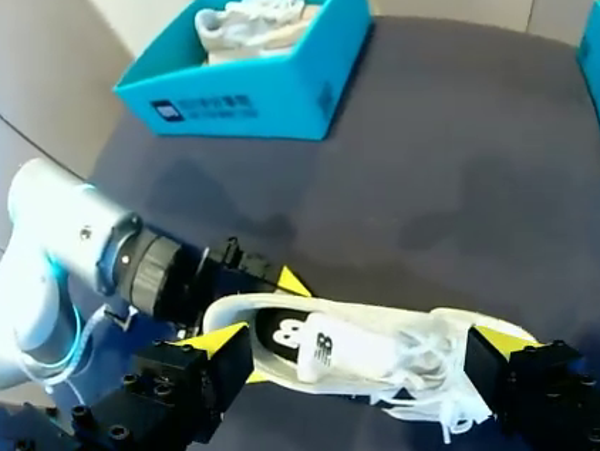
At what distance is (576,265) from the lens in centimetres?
22.0

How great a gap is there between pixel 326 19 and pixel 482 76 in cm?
24.7

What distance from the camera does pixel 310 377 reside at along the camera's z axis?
0.641ft

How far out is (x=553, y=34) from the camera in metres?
0.926

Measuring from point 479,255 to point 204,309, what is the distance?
28.4 centimetres

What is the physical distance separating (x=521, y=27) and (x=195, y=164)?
1.647m

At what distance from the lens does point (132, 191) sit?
1.640 feet

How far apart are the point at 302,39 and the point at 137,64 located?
14.40 inches

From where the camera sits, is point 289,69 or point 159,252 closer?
point 159,252

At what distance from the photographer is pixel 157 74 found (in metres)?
0.491

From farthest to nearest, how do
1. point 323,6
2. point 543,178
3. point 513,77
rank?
point 513,77
point 323,6
point 543,178

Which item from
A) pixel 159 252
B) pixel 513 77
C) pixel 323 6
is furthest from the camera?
pixel 513 77

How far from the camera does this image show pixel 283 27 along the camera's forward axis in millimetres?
432

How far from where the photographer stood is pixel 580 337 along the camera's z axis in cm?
19.3

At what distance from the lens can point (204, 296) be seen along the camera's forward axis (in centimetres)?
27.5

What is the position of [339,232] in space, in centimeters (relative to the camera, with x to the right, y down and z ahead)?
(4.3, 0.8, 33.2)

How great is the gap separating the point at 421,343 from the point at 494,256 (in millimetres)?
145

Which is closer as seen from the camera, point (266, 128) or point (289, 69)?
point (289, 69)

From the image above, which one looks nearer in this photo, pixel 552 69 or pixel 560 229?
pixel 560 229

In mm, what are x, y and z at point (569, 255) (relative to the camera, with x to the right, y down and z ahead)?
(289, 35, 227)

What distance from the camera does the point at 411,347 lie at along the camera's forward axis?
191 mm

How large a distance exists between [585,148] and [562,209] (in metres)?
0.116

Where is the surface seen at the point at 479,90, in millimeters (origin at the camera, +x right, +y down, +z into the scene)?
(247, -196, 338)
